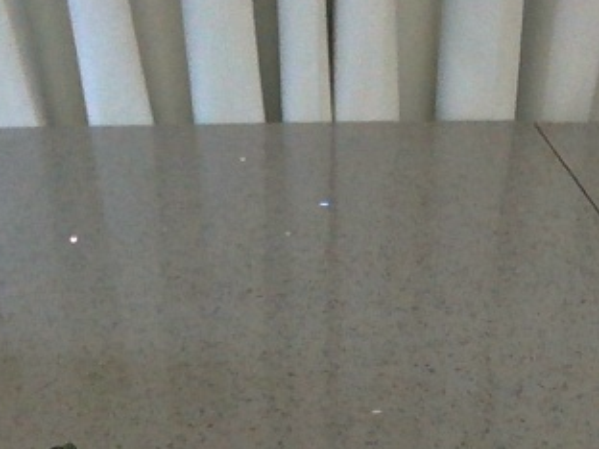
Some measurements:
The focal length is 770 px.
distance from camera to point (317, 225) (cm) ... 53.8
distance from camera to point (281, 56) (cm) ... 72.1
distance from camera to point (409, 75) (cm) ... 74.6
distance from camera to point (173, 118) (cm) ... 75.9
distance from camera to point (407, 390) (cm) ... 36.8
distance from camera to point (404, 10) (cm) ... 71.0
